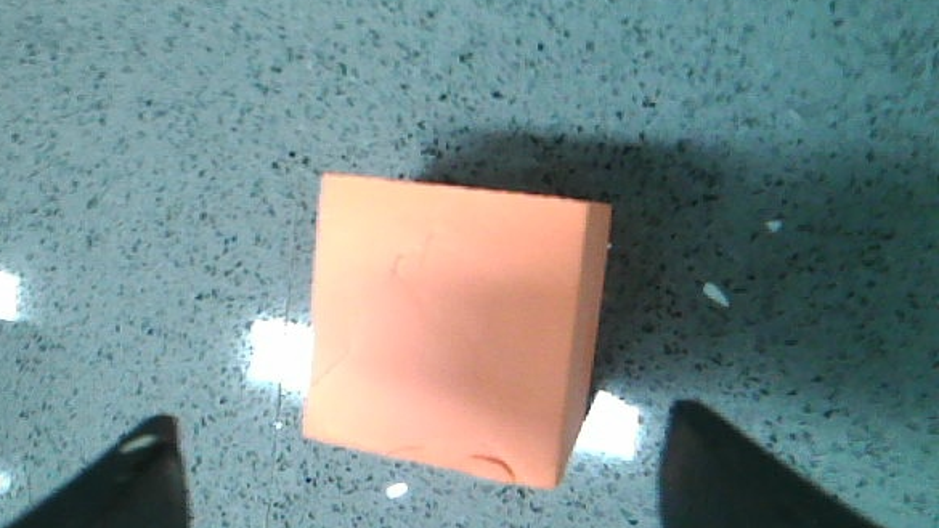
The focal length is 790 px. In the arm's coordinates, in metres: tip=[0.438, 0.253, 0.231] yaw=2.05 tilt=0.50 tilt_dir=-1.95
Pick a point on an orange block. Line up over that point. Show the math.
Orange block: pixel (455, 296)
Spot straight below the gripper: (519, 409)
Offset right in the picture: about -0.013 m
Offset up in the picture: about 0.023 m
Picture right, in the arm's axes = (cos(yaw), sin(yaw)) = (cos(2.05), sin(2.05)) = (-0.461, 0.887)
Picture up, in the arm's axes = (-sin(yaw), cos(yaw)) = (-0.887, -0.461)
Move = offset right * picture right + offset up * picture up = -0.013 * (-0.461, 0.887) + 0.023 * (-0.887, -0.461) = (-0.014, -0.022) m
New position = tip + move = (0.438, 0.253) + (-0.014, -0.022) = (0.424, 0.231) m
Length of the move = sqrt((-0.014)^2 + (-0.022)^2) = 0.026 m
Lined up already (within 0.02 m)? 0.026 >= 0.02, so no
